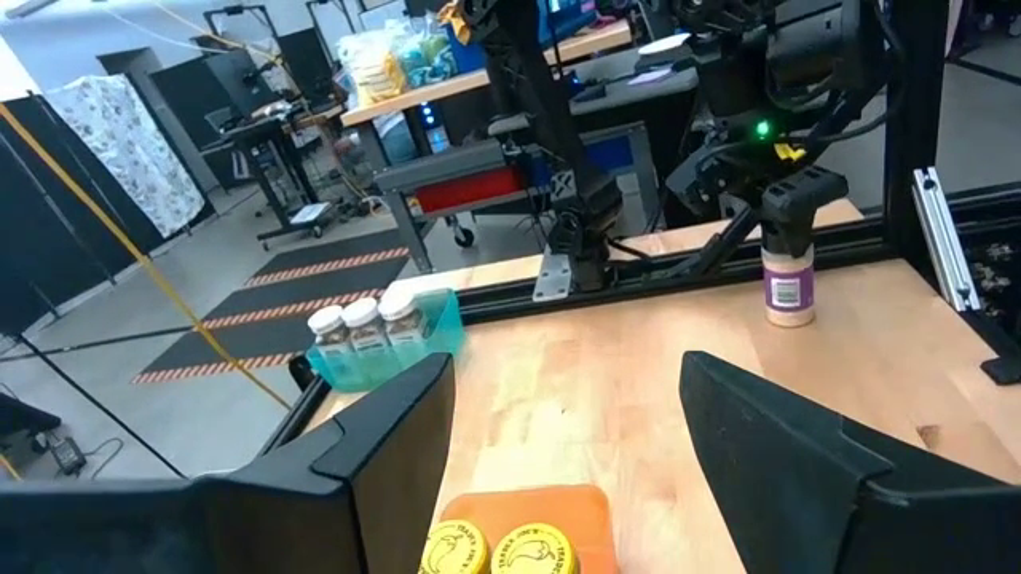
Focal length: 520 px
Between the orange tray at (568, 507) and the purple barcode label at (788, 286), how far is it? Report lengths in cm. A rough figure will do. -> About 33 centimeters.
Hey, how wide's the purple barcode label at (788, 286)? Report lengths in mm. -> That'd be about 46 millimeters.
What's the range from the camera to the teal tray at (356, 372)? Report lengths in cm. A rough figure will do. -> 66 centimeters or so.
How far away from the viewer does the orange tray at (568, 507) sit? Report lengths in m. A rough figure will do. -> Estimated at 0.37 meters.
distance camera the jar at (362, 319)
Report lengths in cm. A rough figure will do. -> I'd say 63 centimeters.
